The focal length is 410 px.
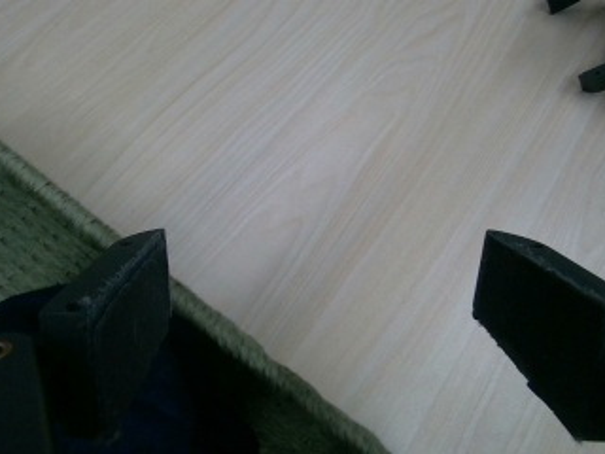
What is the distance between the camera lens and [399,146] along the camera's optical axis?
305 mm

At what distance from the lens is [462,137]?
0.312 meters

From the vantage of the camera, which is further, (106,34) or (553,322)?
(106,34)

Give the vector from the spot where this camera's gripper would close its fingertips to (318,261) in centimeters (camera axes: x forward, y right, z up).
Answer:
(15.6, 0.5, -1.5)

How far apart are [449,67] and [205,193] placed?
8.72 inches

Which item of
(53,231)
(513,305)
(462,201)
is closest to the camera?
(513,305)

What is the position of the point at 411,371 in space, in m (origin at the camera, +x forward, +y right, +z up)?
(0.251, 0.066, -0.088)

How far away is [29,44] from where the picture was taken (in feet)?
1.067

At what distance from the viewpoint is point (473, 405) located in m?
0.246

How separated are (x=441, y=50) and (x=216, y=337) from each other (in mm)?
312

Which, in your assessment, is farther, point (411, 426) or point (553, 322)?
point (411, 426)

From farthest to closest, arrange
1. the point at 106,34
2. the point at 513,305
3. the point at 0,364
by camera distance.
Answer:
the point at 106,34 → the point at 513,305 → the point at 0,364

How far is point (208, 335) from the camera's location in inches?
5.34

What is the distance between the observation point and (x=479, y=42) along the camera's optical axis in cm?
34.9

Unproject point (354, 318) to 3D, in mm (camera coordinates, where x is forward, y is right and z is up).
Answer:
(259, 32, -58)

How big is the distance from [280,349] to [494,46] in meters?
0.302

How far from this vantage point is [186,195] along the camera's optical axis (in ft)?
0.922

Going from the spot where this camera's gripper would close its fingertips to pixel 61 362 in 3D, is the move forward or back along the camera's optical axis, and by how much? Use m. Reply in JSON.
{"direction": "back", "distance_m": 0.052}

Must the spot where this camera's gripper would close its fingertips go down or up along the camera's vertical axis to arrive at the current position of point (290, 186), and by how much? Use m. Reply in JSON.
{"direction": "up", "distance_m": 0.036}

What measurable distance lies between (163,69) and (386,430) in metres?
0.301

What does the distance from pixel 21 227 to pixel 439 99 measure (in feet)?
1.029

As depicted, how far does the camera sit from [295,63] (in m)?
0.328

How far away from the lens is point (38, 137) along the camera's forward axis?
293mm

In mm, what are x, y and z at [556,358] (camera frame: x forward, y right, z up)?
(75, 46, -24)

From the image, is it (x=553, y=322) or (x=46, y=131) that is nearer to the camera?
(x=553, y=322)

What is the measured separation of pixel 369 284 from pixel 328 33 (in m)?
0.213

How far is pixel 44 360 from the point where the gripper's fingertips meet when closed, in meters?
0.070
